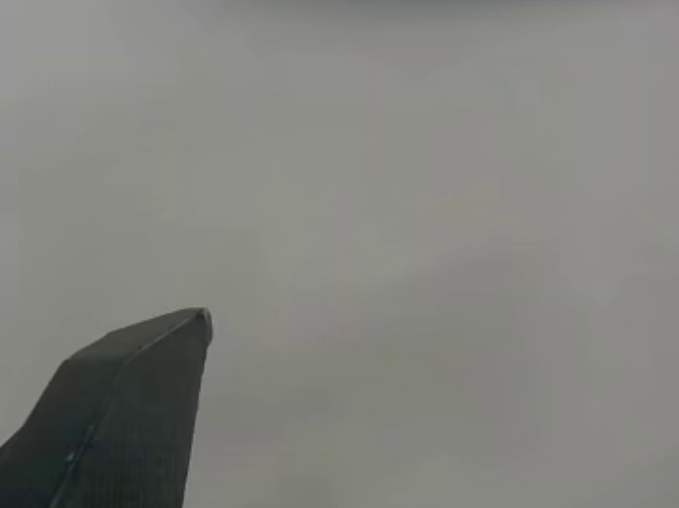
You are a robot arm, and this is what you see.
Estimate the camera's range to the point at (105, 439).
Approx. 6.8 cm
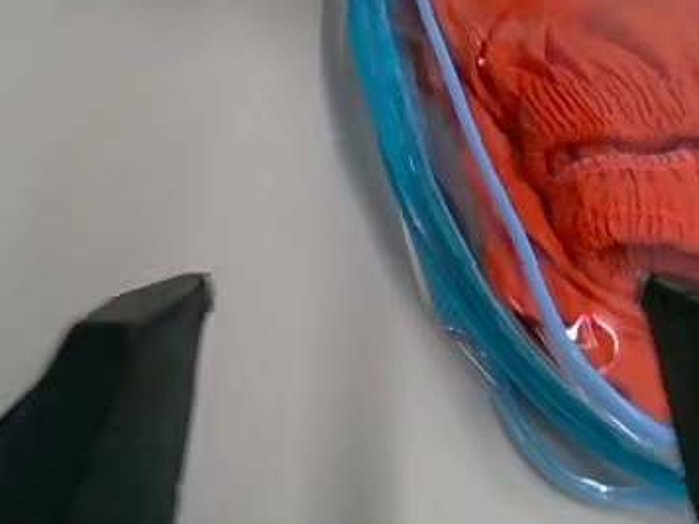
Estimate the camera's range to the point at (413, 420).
Approx. 20.3 cm
